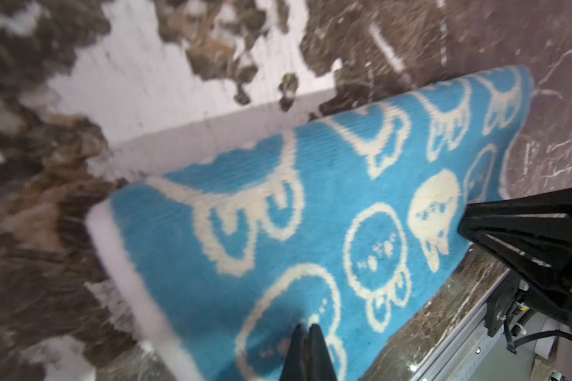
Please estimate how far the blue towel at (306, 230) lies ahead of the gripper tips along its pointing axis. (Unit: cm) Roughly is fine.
about 2cm
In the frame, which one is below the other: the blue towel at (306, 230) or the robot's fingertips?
the robot's fingertips
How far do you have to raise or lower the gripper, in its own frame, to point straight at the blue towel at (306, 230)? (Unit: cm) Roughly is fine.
up: 3cm
